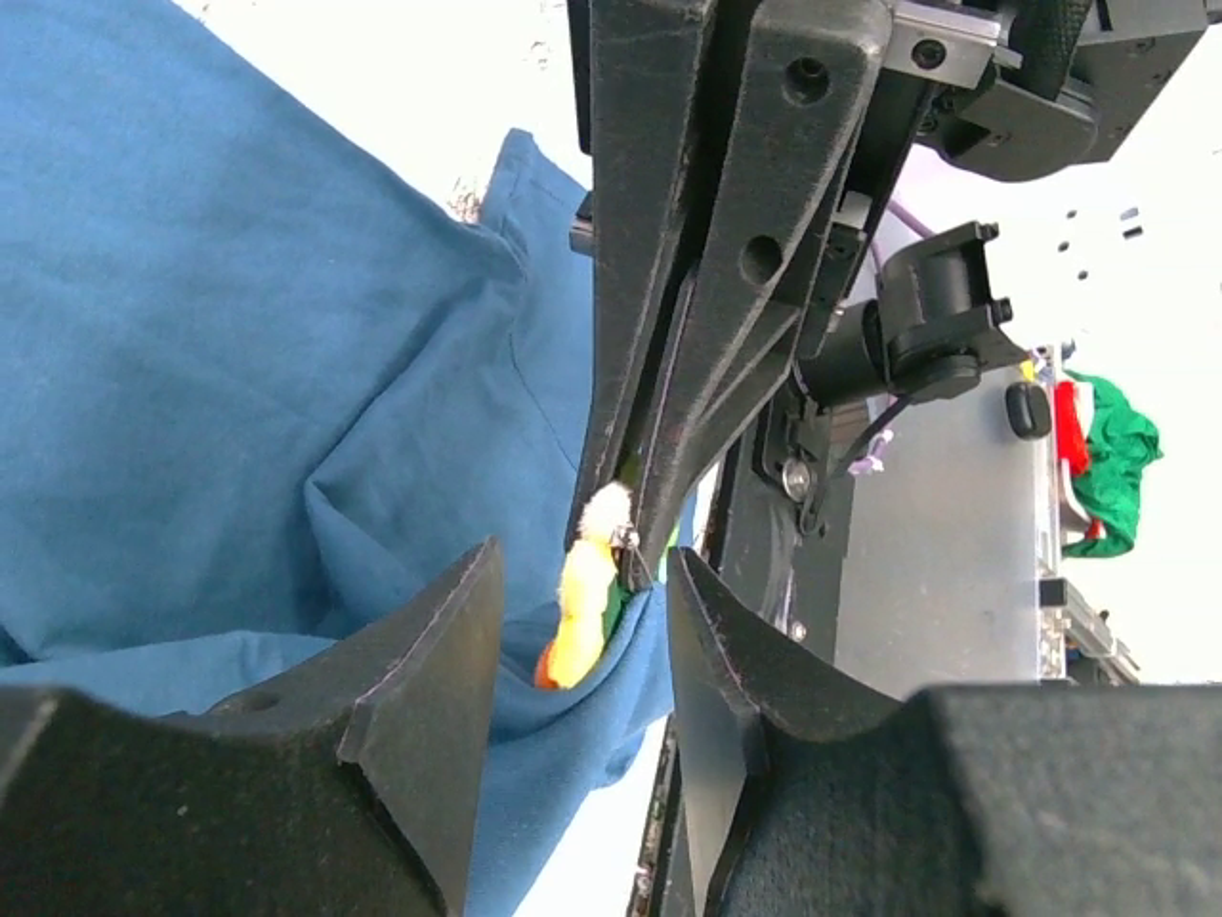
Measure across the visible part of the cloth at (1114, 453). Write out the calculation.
Physical span ≈ 24.9 cm
Edge pixels: (1111, 556), (1116, 386)
Span in the image = √((1116 - 1111)² + (556 - 386)²) = 170 px
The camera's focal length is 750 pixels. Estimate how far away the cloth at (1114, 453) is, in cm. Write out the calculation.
Distance = focal length · physical span / span in the image = 750 · 24.9 / 170 = 109.9 cm
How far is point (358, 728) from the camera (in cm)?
6.6
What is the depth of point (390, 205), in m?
0.312
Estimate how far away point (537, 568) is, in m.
0.334
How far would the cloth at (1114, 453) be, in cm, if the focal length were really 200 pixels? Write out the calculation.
Distance = focal length · physical span / span in the image = 200 · 24.9 / 170 = 29.3 cm
